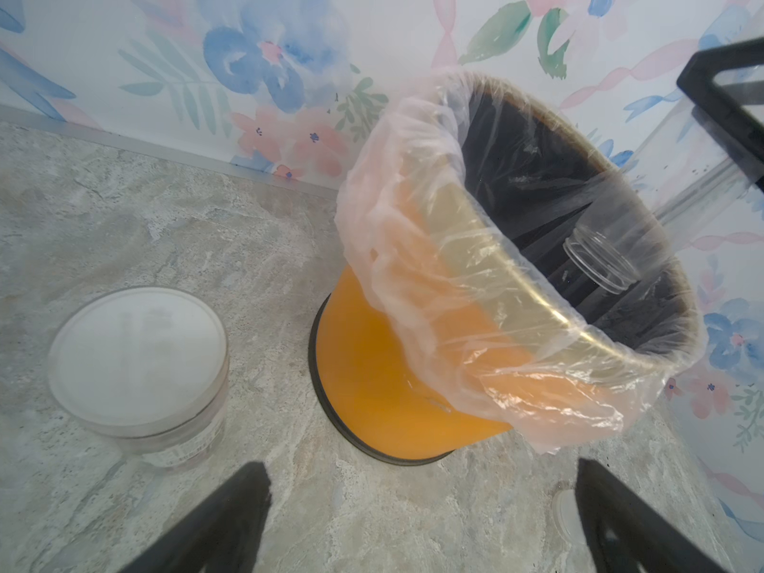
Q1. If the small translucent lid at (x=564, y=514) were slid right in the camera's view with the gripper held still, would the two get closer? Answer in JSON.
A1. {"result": "no"}

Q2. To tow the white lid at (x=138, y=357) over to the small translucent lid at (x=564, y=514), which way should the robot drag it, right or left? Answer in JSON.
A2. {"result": "right"}

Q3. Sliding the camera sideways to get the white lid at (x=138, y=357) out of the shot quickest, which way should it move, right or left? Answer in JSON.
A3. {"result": "right"}

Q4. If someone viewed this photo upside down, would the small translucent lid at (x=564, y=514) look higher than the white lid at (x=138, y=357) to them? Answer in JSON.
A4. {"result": "yes"}

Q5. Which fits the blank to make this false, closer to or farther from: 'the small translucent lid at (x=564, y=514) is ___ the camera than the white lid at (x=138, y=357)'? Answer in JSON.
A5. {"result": "closer to"}

